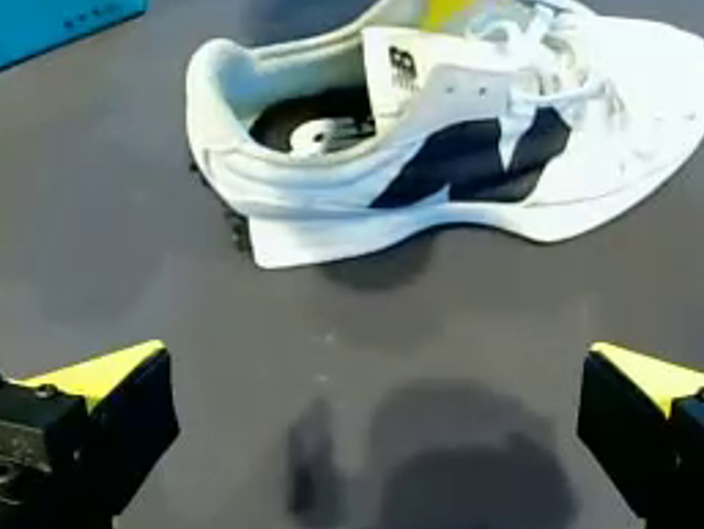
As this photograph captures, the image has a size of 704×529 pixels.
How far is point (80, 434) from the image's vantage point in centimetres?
7.5

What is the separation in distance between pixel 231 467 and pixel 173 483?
3.4cm

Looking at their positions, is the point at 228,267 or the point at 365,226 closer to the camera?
the point at 365,226

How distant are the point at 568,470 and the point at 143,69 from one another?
381 mm

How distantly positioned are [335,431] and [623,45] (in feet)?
0.785

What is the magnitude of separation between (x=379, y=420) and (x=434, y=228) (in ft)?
0.352

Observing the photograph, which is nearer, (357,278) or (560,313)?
(560,313)

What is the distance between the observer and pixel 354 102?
0.962ft

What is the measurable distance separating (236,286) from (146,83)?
17.8cm

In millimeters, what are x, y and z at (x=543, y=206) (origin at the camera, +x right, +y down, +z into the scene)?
(100, -28, 292)

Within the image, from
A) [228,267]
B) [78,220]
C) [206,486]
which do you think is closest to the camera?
[206,486]

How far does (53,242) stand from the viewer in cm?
35.0

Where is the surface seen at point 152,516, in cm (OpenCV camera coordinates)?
(-10.5, 13.9, 27.8)

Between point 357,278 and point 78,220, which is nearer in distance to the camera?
point 357,278

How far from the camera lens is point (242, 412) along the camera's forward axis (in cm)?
29.3

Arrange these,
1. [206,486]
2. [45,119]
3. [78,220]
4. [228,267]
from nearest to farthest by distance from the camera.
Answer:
[206,486], [228,267], [78,220], [45,119]

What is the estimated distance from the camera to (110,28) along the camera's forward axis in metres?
0.421

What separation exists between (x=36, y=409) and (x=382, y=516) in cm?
22.5

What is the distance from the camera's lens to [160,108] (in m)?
0.377

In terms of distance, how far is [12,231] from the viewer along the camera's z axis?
358 millimetres

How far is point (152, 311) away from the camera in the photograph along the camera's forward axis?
32.2 centimetres

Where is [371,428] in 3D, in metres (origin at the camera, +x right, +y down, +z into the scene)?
(0.009, 0.082, 0.281)

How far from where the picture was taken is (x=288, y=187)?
25.8cm
